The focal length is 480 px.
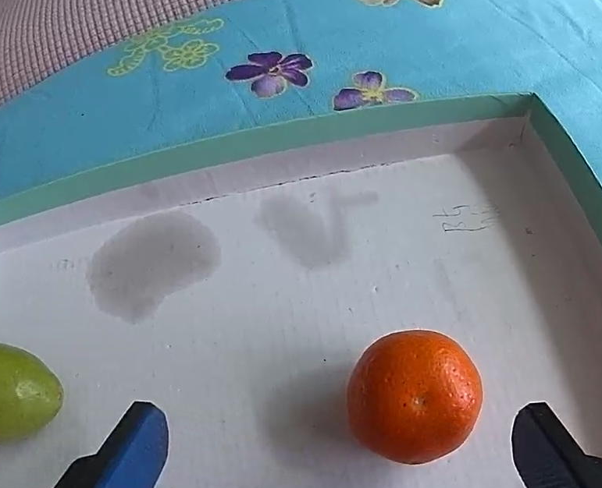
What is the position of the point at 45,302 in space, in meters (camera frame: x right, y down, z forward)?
(-0.116, 0.024, 0.194)

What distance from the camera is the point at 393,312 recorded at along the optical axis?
16.9 cm

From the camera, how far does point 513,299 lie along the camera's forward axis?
0.165 metres

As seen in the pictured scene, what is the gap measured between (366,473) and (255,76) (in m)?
0.214

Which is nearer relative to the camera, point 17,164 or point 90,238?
point 90,238

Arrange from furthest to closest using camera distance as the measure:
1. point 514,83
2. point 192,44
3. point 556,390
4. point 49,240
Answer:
point 192,44 → point 514,83 → point 49,240 → point 556,390

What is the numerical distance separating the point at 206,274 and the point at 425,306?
0.086m

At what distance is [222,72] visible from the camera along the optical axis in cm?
26.8

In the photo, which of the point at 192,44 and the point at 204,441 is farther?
the point at 192,44

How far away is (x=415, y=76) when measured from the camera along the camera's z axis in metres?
0.245

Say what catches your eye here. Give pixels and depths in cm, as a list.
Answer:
- tray [260,149]: 19.6 cm
- round orange tangerine [413,397]: 12.1 cm

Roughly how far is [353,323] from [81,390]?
10.9 centimetres

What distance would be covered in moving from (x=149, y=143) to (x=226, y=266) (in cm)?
9.6

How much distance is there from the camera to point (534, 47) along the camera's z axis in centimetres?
25.1

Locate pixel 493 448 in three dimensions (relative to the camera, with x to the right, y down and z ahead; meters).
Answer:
(0.062, 0.066, 0.136)

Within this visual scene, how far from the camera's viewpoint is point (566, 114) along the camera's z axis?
0.214 meters

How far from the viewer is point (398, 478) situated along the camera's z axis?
0.447ft

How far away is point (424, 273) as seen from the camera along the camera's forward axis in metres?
0.177
